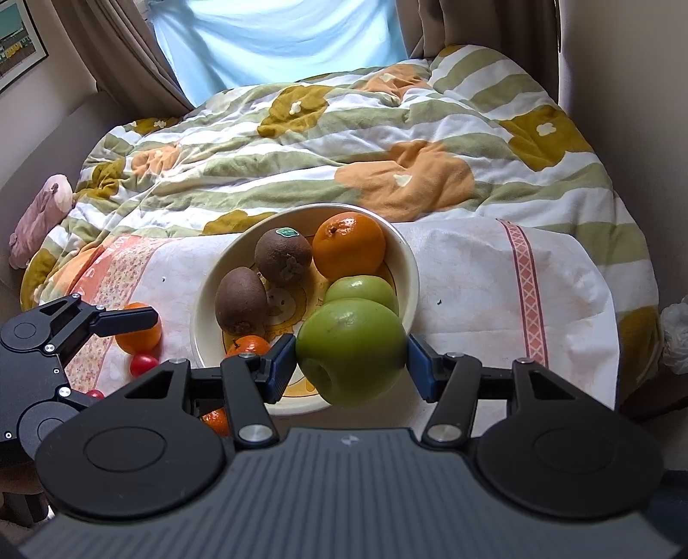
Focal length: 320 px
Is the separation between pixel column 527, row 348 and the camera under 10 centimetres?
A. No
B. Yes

A

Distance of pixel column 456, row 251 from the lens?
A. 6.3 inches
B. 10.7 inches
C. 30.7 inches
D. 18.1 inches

B

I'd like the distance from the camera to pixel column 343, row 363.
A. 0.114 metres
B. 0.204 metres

A

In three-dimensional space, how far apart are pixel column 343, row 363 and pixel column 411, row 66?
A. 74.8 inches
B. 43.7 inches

B

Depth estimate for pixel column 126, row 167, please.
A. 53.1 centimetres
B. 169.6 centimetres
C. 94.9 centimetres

C

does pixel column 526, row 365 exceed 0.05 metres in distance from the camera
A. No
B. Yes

B

